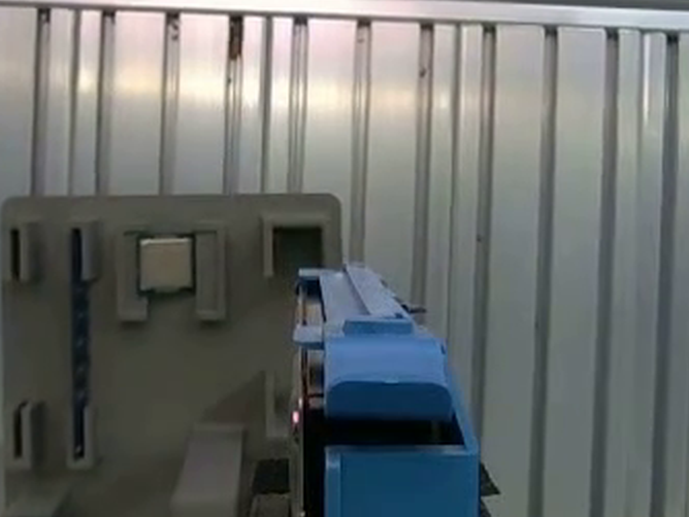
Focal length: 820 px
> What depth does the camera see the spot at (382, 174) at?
The distance from the camera to the spot at (382, 174) is 20.3 in.
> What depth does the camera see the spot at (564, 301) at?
The distance from the camera to the spot at (564, 301) is 20.9 in.
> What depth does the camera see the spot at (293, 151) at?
The distance from the camera to the spot at (293, 151) is 20.1 in.
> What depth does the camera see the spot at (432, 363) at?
The distance from the camera to the spot at (432, 363) is 4.8 in.
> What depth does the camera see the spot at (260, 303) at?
The distance from the camera to the spot at (260, 303) is 19.9 in.
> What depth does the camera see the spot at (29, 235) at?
The distance from the camera to the spot at (29, 235) is 18.7 in.
